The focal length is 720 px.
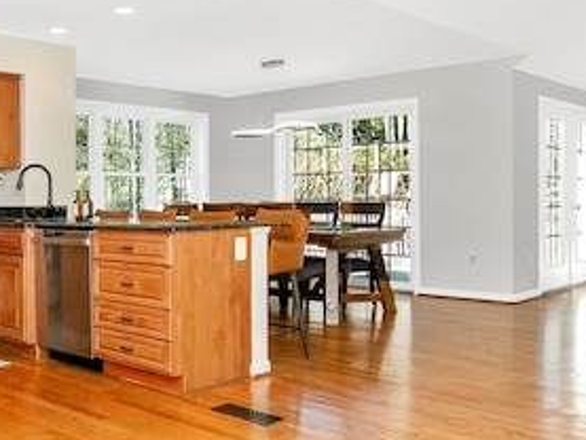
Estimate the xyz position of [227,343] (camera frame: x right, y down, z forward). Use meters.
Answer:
(-0.38, 0.69, 4.06)

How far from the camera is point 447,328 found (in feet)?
19.9

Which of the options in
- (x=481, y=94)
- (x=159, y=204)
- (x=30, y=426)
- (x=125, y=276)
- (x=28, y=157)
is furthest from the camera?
(x=159, y=204)

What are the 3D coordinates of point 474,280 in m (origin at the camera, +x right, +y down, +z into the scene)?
(1.81, 0.61, 7.81)

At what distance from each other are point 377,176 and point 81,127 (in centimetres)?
346

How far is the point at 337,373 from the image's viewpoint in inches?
173

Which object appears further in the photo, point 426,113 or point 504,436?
point 426,113

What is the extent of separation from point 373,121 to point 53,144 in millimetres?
4017

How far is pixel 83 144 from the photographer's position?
8.03m

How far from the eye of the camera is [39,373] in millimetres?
4219

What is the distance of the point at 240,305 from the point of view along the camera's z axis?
4153 mm

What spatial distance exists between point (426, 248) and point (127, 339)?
4731mm

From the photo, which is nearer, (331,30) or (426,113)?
(331,30)

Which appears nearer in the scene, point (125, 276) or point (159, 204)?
point (125, 276)

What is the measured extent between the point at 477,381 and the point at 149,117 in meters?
5.82

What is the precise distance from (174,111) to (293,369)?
552 cm

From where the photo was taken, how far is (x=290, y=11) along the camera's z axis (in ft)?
17.8

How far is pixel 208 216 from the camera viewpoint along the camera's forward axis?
5.04m

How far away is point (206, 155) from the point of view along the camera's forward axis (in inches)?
387

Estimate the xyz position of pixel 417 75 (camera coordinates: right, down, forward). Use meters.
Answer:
(1.31, -1.58, 8.13)

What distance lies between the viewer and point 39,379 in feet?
13.3

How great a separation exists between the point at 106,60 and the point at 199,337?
4021 mm

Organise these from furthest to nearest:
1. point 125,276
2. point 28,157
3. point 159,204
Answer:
point 159,204 → point 28,157 → point 125,276
